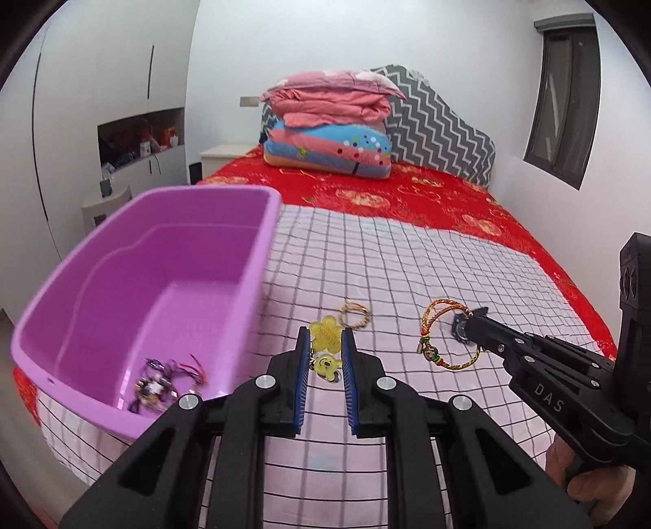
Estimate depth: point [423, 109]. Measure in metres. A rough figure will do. 1.42 m.
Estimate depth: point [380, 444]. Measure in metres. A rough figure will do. 0.26 m.
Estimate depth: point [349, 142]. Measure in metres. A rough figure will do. 1.04 m.
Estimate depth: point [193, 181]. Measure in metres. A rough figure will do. 1.90 m.
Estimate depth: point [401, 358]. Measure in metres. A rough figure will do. 0.38 m.
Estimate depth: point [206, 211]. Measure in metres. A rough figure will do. 0.37 m.
